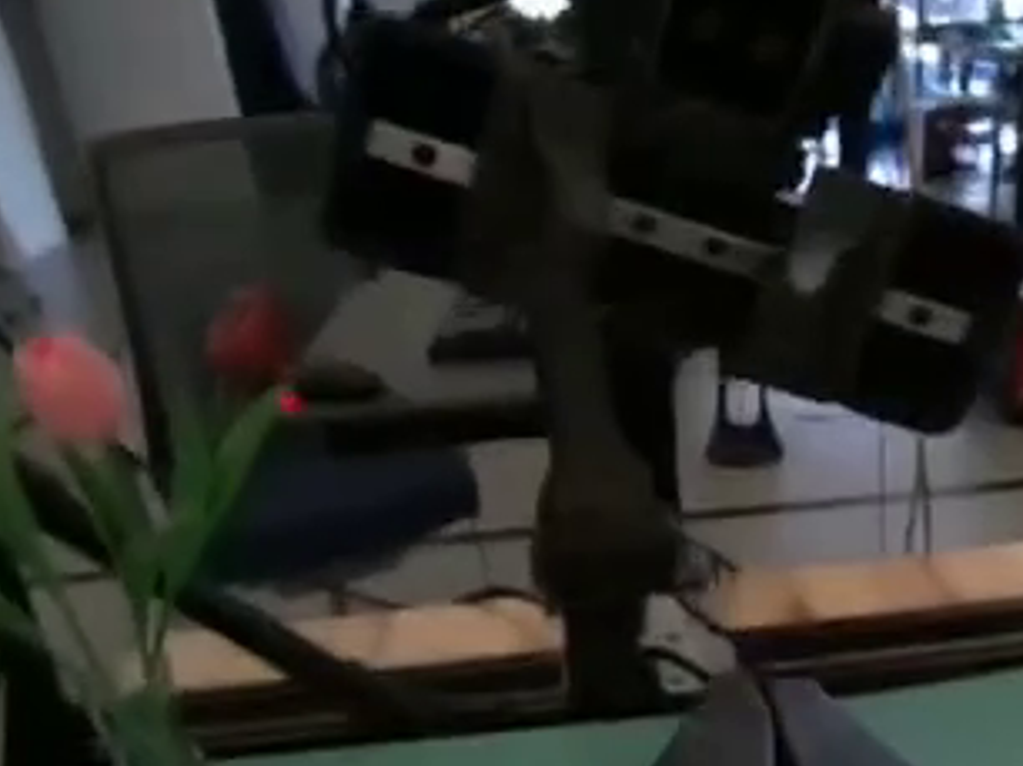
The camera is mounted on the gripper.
Input: The red tulip near x=249, y=332 less wide than 0.019 meters? (Y/N)
Output: N.
